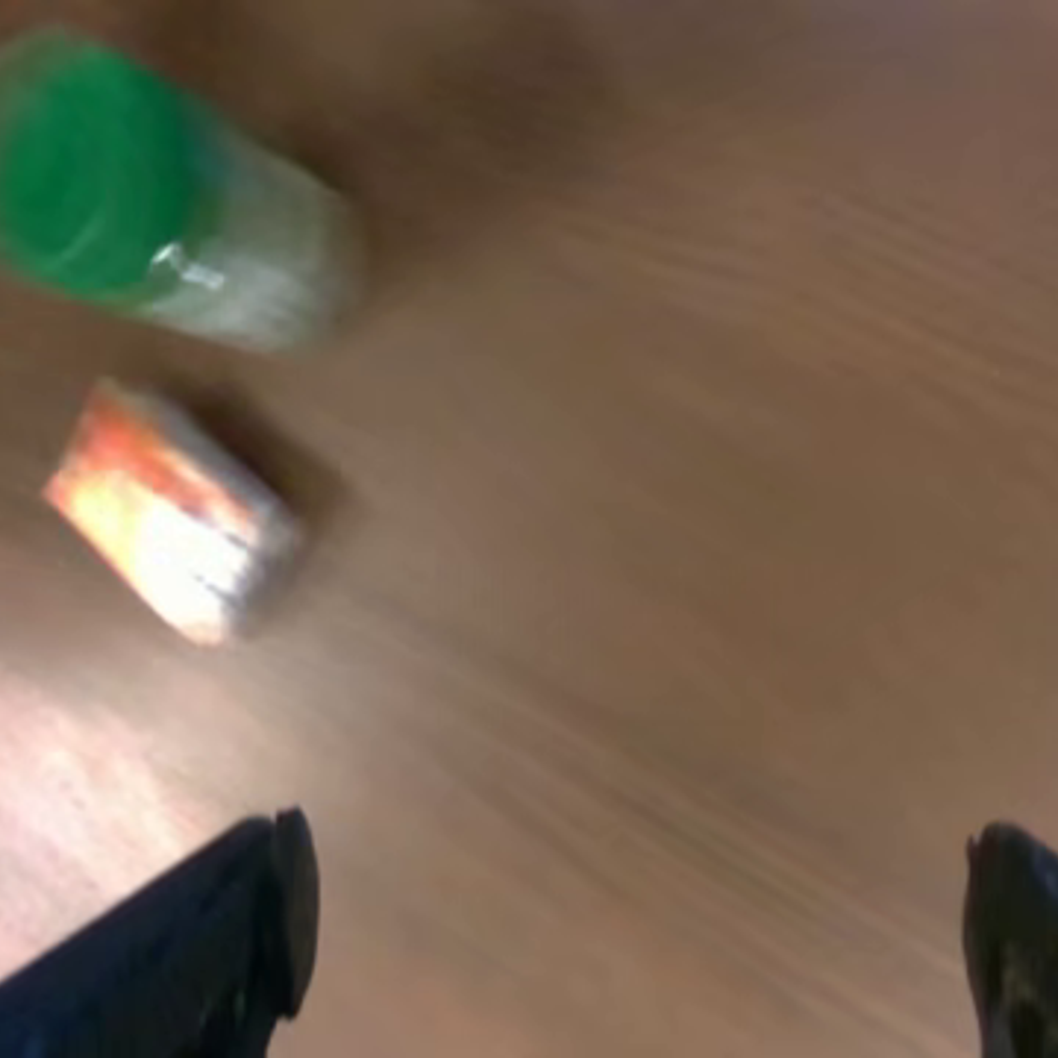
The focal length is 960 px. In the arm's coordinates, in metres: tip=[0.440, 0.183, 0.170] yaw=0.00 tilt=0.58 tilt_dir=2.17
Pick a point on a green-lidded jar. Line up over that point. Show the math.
Green-lidded jar: pixel (130, 204)
Going straight down, the gripper lands at: (842, 679)
Gap right in the picture: about -0.173 m
Gap up in the picture: about 0.125 m
Picture right, in the arm's axes = (cos(yaw), sin(yaw)) = (cos(0.00), sin(0.00)) = (1.000, 0.000)
Picture up, in the arm's axes = (-sin(yaw), cos(yaw)) = (0.000, 1.000)
Move = gap right * picture right + gap up * picture up = -0.173 * (1.000, 0.000) + 0.125 * (0.000, 1.000) = (-0.173, 0.125) m
New position = tip + move = (0.440, 0.183) + (-0.173, 0.125) = (0.267, 0.308) m
Distance to move = sqrt((-0.173)^2 + 0.125^2) = 0.213 m
Lined up before the move (within 0.02 m)? 0.213 >= 0.02, so no
